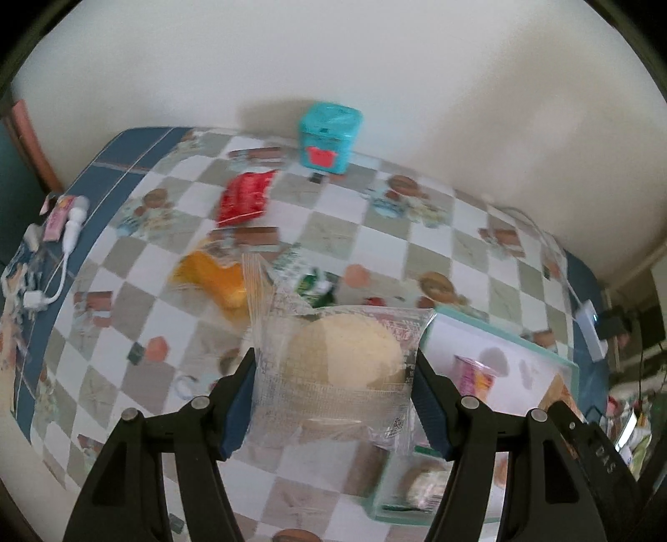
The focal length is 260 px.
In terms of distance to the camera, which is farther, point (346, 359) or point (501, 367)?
point (501, 367)

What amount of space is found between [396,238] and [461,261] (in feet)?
0.323

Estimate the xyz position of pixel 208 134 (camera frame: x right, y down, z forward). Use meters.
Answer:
(-0.234, -0.286, 0.379)

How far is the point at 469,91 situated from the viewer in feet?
0.777

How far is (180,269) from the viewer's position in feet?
0.751

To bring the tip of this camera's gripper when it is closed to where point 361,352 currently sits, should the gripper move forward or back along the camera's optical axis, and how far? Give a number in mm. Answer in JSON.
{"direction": "back", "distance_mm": 32}

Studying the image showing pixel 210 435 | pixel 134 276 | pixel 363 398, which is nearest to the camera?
pixel 210 435

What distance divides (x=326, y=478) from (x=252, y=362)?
0.182 meters

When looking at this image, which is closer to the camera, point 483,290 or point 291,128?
point 483,290

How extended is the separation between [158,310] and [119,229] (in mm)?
169

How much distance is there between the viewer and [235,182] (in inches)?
11.21

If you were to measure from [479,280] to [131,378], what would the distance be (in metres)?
0.452

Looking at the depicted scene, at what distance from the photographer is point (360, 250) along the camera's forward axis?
0.307m

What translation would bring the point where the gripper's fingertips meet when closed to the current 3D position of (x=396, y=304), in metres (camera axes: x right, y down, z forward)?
(0.072, -0.014, 0.152)

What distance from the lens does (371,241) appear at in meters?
0.315

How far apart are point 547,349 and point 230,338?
0.432m

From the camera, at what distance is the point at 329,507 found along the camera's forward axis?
7.16 inches

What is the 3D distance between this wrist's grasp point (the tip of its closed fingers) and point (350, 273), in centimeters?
17.0

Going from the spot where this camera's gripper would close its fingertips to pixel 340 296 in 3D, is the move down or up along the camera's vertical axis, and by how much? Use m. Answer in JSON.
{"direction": "up", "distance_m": 0.024}

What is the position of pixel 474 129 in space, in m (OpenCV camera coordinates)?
(0.211, -0.233, 0.285)

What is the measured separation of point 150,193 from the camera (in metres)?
0.314

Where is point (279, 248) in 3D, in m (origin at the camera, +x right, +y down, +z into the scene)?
(-0.062, -0.045, 0.295)

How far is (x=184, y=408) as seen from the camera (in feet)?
0.220

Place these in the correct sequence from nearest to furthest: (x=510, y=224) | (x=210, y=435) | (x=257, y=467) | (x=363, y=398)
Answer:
(x=210, y=435)
(x=363, y=398)
(x=257, y=467)
(x=510, y=224)

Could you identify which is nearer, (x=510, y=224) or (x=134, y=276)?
(x=134, y=276)

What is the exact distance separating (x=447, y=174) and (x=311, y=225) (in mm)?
253

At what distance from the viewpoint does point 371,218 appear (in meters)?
0.331
